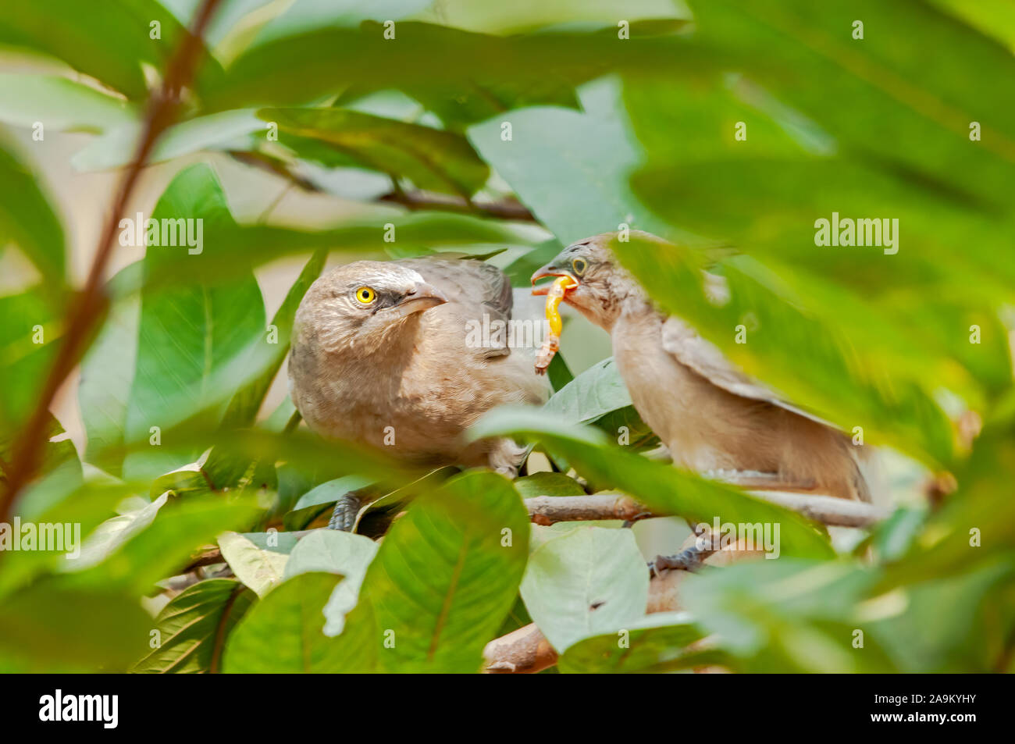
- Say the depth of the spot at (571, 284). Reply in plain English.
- Roughly 64.9 centimetres from the viewpoint.
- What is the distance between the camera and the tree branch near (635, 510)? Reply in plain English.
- Close to 54.6 centimetres.
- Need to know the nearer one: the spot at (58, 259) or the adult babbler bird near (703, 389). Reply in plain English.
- I'd say the spot at (58, 259).
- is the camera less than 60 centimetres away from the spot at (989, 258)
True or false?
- True.
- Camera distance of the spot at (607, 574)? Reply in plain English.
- I'd estimate 45.6 centimetres.
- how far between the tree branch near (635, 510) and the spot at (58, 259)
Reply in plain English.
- About 29.1 centimetres apart.
